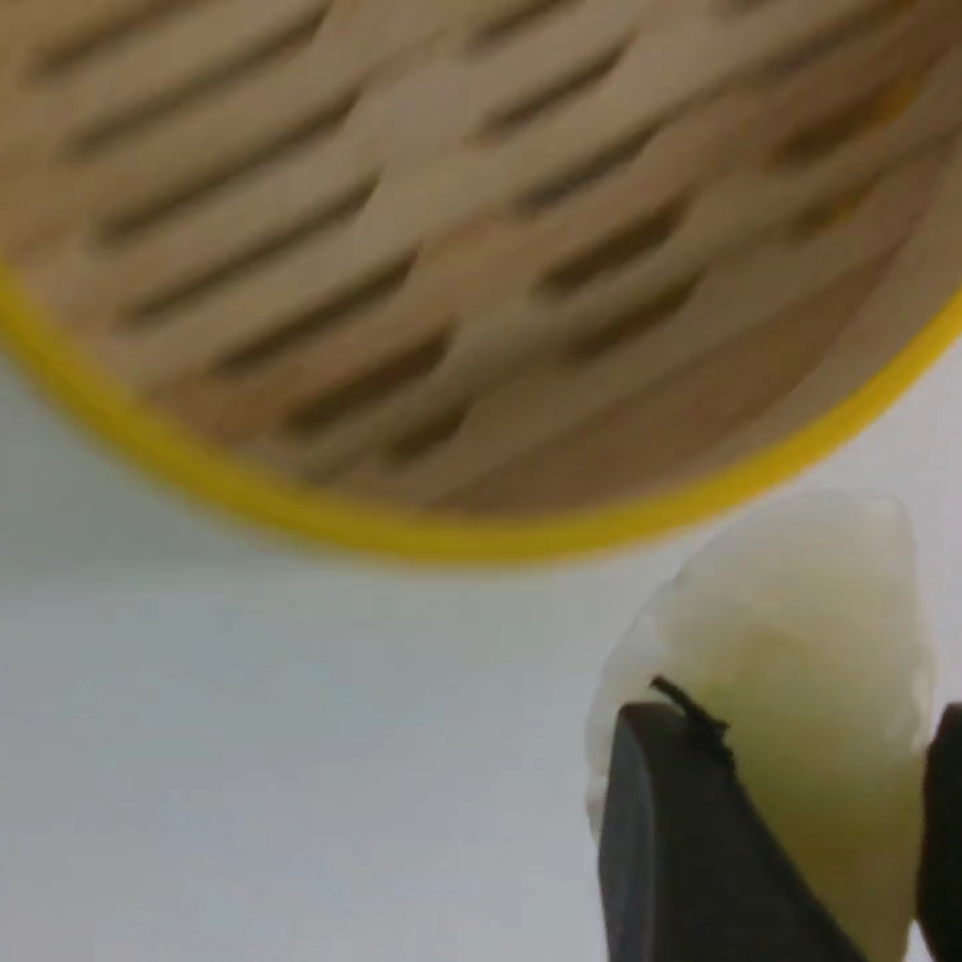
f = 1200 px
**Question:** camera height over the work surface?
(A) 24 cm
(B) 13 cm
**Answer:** (A)

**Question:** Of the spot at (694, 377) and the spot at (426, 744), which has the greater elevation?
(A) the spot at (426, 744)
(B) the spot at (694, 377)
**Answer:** (B)

